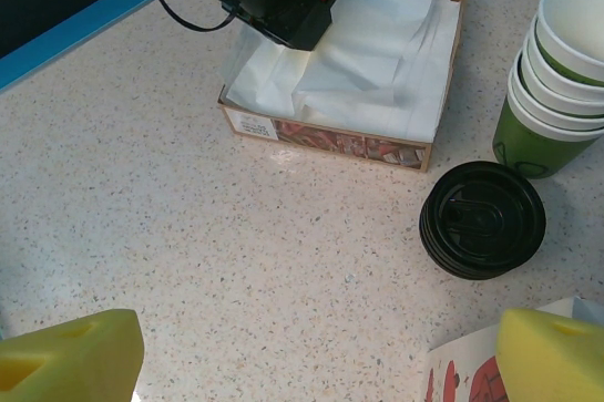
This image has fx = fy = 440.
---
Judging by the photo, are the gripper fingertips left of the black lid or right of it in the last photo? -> left
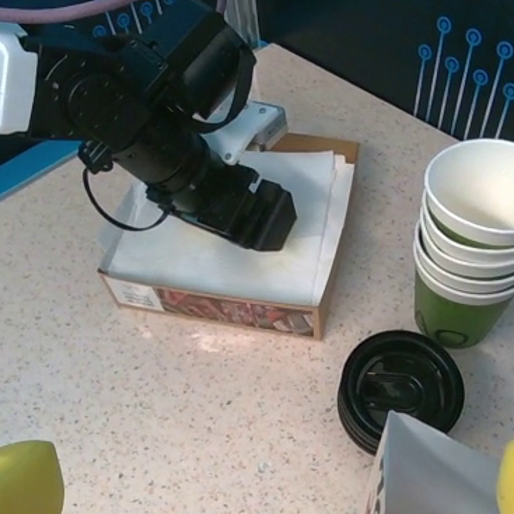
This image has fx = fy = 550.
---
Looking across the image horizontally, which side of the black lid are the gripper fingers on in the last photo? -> left
